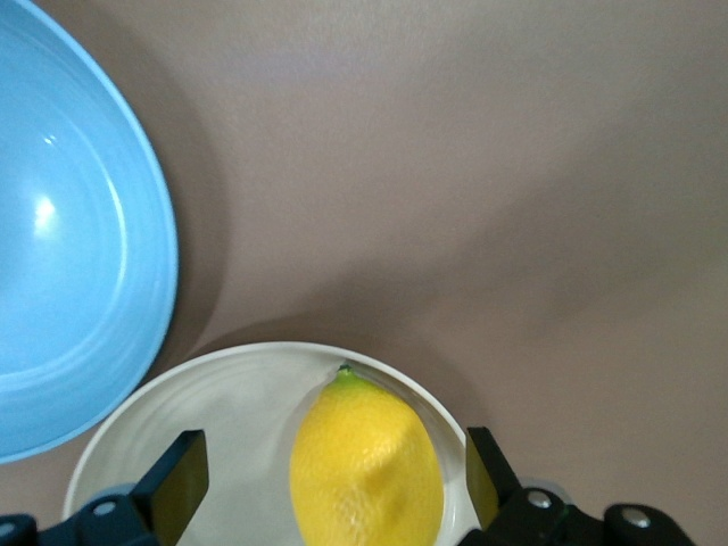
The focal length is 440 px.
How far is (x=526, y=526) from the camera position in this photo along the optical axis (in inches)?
3.73

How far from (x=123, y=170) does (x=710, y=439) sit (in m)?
0.305

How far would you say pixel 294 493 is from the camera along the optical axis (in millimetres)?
173

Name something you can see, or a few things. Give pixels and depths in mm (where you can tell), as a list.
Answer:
- yellow lemon [365, 466]: 159 mm
- beige plate [206, 415]

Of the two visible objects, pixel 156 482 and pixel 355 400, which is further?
pixel 355 400

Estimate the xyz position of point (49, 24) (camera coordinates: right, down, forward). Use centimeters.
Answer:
(-10.3, -8.1, 14.1)

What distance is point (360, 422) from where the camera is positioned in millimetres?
167

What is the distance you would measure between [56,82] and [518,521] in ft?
0.651

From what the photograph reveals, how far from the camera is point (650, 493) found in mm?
236

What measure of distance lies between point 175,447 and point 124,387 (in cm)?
5.8

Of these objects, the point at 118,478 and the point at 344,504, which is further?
the point at 118,478

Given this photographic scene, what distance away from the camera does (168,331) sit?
0.194m

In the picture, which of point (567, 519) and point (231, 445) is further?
point (231, 445)

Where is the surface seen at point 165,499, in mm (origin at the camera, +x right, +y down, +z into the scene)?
(-55, 61, 118)

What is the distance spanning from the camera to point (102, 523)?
9.8 centimetres

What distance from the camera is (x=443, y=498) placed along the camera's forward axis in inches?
6.97

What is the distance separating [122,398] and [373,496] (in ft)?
0.352

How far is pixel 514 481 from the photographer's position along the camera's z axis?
115mm
